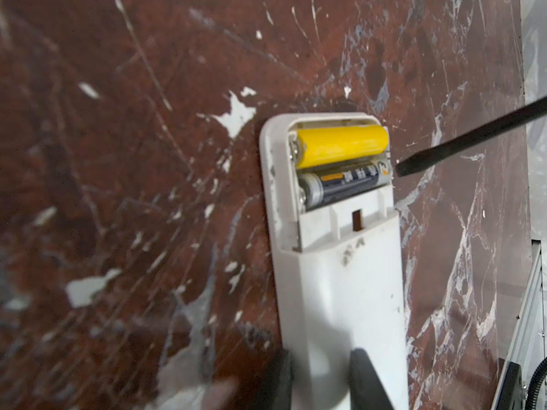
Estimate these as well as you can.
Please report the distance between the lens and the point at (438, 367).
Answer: That's 18.5 cm.
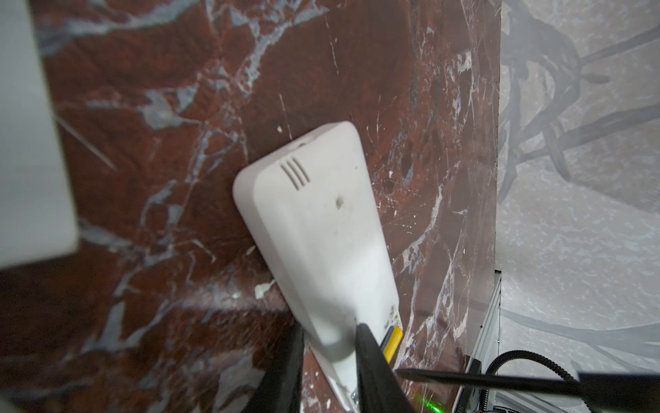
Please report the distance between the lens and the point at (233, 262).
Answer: That's 7.6 cm.
